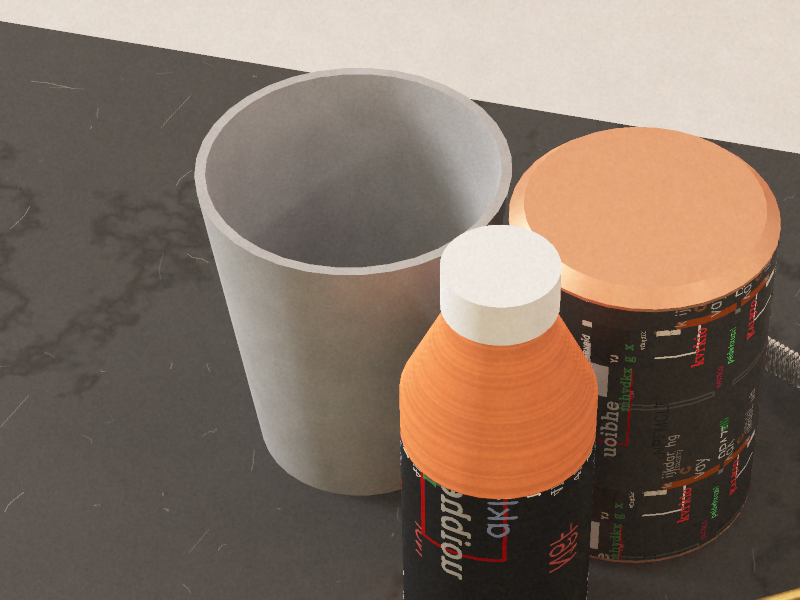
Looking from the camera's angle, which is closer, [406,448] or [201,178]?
[406,448]

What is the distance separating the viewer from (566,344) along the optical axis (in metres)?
0.634

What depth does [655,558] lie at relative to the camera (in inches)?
28.72

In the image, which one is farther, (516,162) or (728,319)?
(516,162)

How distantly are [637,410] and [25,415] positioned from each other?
205 millimetres

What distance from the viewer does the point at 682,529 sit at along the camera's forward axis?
28.49 inches

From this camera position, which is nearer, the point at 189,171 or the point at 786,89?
the point at 189,171

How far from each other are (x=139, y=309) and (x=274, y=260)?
146 millimetres

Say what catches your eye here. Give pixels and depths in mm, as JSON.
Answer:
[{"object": "can", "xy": [662, 324], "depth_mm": 664}]

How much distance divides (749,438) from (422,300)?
107 millimetres

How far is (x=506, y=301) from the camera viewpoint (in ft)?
2.004

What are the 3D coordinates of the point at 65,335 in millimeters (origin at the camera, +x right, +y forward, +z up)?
(-107, 808, -11)

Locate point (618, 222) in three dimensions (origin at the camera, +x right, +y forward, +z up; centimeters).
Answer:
(5.9, 67.9, 2.1)

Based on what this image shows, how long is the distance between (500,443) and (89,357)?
0.212 metres

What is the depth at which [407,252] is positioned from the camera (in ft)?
2.530

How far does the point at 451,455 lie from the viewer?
25.00 inches

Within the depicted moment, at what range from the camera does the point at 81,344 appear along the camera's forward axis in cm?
80.5

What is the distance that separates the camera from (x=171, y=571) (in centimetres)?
73.6
